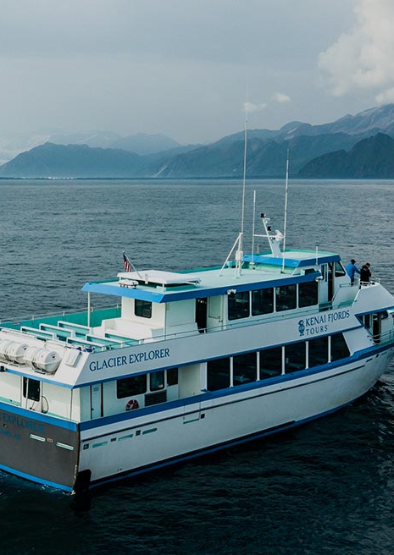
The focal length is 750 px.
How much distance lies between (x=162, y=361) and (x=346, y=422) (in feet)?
26.2

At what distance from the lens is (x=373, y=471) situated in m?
22.4

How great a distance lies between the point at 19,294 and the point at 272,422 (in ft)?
85.4

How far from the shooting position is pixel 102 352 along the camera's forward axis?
67.2 feet

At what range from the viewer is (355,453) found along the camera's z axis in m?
23.6

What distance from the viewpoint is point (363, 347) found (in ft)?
89.3

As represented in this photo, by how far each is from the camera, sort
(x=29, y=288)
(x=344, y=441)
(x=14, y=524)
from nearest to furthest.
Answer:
1. (x=14, y=524)
2. (x=344, y=441)
3. (x=29, y=288)

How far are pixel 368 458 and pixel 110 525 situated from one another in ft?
28.4

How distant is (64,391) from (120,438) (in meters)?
2.05

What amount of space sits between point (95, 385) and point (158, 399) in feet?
7.73

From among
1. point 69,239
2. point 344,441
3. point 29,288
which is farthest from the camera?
point 69,239

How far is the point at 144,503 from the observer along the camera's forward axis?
20.2 meters

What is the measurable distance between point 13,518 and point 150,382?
5.29 m

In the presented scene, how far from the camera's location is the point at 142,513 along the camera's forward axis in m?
19.8

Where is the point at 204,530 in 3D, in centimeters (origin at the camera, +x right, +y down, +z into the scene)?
(19, 645, 1900)

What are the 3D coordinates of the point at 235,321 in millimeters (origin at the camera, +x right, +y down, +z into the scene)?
(1236, 1414, 24152)

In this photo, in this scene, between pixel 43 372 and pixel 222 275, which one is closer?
pixel 43 372

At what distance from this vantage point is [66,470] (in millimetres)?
20129

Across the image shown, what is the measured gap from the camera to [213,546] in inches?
719

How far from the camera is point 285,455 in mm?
23364

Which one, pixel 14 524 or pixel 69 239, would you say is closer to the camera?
pixel 14 524

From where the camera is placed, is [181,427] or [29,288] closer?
[181,427]

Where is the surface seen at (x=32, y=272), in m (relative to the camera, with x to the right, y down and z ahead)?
(-12.15, -0.41, 55.32)
